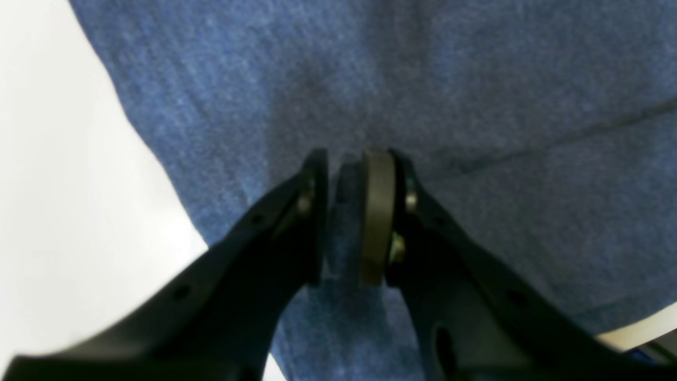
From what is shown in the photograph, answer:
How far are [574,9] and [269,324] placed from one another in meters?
0.155

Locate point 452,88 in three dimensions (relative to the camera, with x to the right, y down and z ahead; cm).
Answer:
(4.5, -4.0, 12.3)

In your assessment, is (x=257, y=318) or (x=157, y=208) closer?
(x=257, y=318)

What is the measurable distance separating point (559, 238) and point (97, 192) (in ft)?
0.620

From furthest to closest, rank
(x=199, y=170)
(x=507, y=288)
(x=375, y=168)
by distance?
(x=199, y=170), (x=375, y=168), (x=507, y=288)

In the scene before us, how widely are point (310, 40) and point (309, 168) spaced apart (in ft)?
0.177

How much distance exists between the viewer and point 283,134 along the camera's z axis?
0.126 metres

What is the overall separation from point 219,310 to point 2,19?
12.8cm

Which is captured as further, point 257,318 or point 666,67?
point 666,67

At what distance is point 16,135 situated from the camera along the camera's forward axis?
122mm

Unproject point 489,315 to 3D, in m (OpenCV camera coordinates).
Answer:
(0.029, 0.024, 0.059)

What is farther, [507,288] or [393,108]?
[393,108]

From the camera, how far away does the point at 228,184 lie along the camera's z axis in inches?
5.09

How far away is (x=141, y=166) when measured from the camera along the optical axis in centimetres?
12.7

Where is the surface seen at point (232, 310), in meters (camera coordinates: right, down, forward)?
(-0.022, 0.025, 0.068)

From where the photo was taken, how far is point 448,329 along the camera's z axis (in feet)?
0.241

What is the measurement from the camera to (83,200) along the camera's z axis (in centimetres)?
13.0

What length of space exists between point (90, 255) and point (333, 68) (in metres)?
0.124

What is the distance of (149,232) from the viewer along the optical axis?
13.5 centimetres

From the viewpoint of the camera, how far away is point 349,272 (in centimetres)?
13.0

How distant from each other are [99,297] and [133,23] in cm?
11.2

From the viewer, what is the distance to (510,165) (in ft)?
0.421

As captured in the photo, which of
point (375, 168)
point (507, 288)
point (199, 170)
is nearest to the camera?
point (507, 288)
